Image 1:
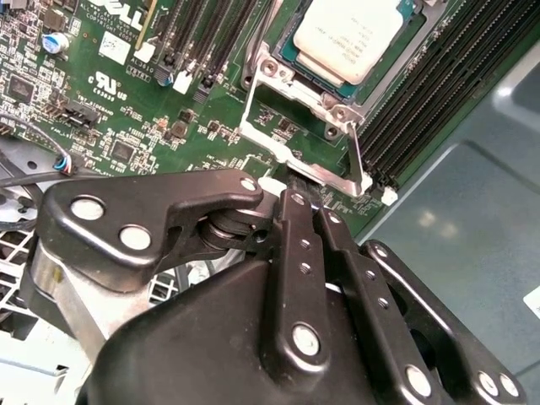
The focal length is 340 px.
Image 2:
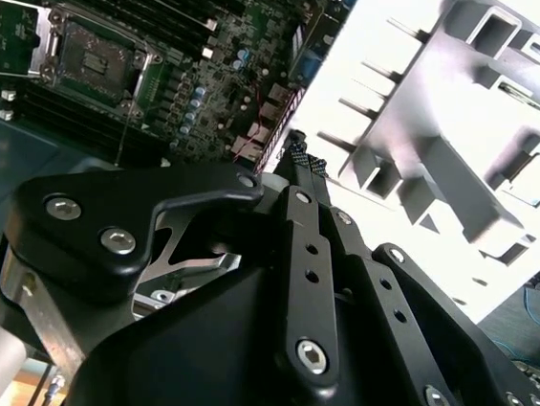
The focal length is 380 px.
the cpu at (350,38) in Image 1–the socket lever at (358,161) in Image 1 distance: 6.4 centimetres
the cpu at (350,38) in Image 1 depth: 16.3 centimetres
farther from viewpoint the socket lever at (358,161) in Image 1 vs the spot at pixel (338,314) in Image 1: the socket lever at (358,161) in Image 1
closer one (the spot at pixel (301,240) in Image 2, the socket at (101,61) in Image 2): the spot at pixel (301,240) in Image 2
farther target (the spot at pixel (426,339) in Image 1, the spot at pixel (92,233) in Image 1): the spot at pixel (426,339) in Image 1
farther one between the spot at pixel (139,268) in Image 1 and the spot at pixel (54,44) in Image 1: the spot at pixel (54,44) in Image 1
